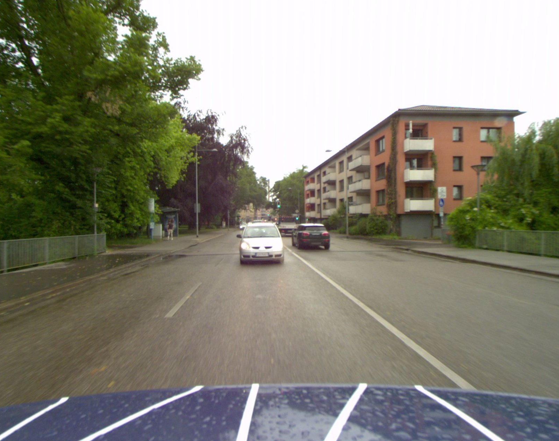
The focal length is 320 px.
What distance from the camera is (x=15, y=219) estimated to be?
44.5ft

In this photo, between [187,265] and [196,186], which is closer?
[187,265]

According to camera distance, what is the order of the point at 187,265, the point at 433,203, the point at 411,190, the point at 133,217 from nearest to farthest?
the point at 187,265 → the point at 133,217 → the point at 433,203 → the point at 411,190

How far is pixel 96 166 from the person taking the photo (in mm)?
15843

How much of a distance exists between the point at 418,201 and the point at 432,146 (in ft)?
16.9

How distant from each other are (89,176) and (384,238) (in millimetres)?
24762

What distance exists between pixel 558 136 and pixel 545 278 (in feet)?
41.2

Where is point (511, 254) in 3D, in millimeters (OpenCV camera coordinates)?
(11561, 1722, 16918)

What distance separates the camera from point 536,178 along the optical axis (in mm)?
17025

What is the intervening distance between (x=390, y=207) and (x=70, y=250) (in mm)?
27724

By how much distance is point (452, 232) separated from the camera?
1825cm

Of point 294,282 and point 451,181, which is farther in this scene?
point 451,181

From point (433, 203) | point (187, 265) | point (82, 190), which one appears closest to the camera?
point (187, 265)

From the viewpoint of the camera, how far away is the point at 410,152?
101ft

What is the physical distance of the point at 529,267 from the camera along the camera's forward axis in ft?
37.1

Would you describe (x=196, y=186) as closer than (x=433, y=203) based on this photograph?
No

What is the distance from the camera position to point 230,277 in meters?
9.67

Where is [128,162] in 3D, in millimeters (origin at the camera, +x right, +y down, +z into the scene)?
(-10188, -3867, 20715)

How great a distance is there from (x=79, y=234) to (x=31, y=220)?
2142 mm

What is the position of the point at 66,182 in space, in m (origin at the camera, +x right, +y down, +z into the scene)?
(-10.88, -1.93, 15.48)

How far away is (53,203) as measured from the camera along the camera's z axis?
14832 mm

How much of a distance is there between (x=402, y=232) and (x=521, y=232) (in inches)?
582

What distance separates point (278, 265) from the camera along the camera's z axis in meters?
12.1
